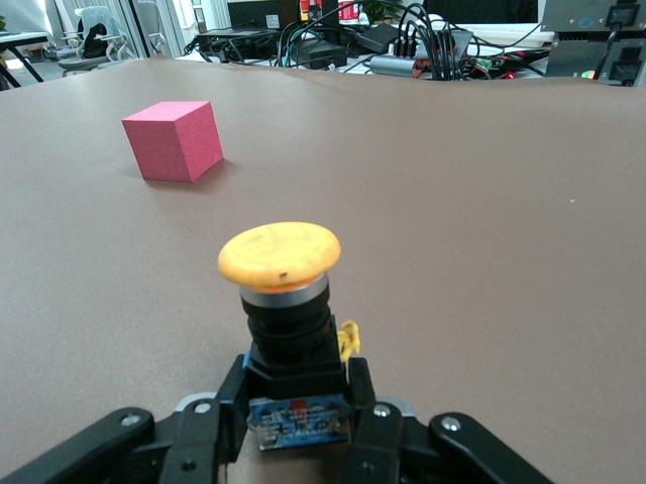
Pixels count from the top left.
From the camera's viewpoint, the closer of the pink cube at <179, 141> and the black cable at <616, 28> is the pink cube.
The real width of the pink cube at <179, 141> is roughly 3 inches.
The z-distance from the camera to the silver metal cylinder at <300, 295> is 5 inches.
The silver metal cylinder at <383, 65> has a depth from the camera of 29 inches.
